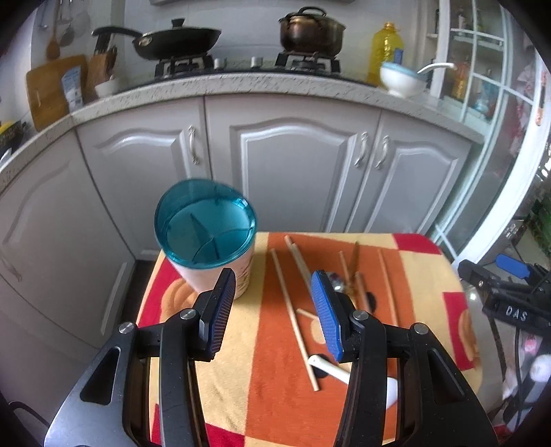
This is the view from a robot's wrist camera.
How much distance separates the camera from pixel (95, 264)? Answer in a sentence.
The depth is 0.557 meters.
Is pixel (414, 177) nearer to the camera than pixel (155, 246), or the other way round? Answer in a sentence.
Pixel (414, 177) is nearer the lens.
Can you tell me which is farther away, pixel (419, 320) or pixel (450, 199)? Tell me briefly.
Looks like pixel (450, 199).
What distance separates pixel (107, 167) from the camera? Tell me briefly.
Maybe 0.507 meters.
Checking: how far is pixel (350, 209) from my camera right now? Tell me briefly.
Roughly 0.679 meters.
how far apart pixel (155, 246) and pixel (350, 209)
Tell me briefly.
0.769 meters or so.
